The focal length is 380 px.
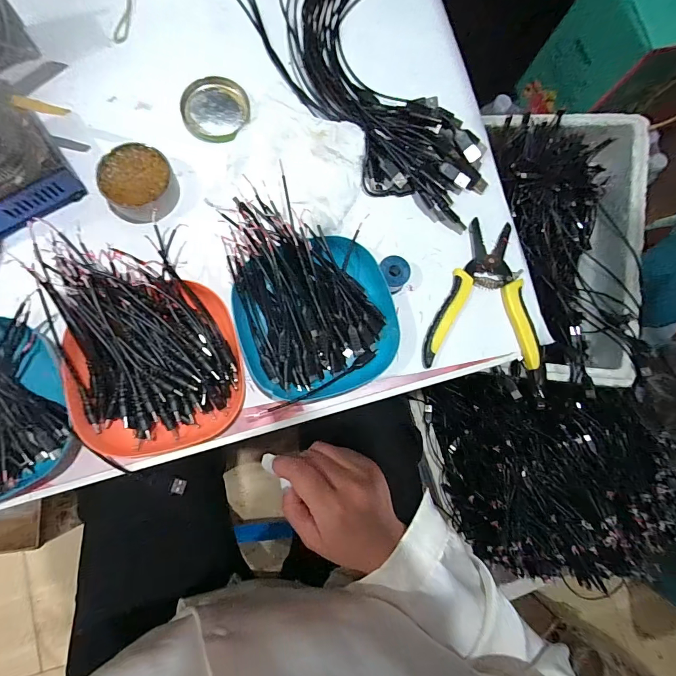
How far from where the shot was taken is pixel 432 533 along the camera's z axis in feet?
1.153

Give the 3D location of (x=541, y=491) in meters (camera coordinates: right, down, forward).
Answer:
(0.323, 0.243, 0.605)

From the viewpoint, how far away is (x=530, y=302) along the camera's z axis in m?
0.383

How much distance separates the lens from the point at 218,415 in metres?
0.336

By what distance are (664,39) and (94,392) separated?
2.647 ft

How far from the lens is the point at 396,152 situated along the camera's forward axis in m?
0.385

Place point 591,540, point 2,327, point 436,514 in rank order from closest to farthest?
point 2,327 < point 436,514 < point 591,540

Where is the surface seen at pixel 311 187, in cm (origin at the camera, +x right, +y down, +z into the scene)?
(-2.6, -14.9, 37.9)

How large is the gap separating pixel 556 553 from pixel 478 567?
30.9 centimetres

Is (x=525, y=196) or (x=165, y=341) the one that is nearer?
(x=165, y=341)

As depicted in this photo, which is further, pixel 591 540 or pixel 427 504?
pixel 591 540

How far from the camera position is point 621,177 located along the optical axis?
1.962 ft

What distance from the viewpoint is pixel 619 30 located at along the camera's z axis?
545mm

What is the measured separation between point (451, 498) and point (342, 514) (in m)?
0.458

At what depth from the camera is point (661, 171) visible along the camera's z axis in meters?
0.765

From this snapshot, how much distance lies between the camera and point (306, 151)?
383 mm

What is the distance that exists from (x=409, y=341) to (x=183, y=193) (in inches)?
10.41

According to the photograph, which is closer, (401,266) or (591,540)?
(401,266)

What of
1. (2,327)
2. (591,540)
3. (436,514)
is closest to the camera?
(2,327)

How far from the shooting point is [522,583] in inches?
27.04

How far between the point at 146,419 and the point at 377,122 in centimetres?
35.4

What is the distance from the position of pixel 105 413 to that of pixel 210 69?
0.351 meters

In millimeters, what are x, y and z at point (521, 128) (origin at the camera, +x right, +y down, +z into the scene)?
(292, -333, 608)
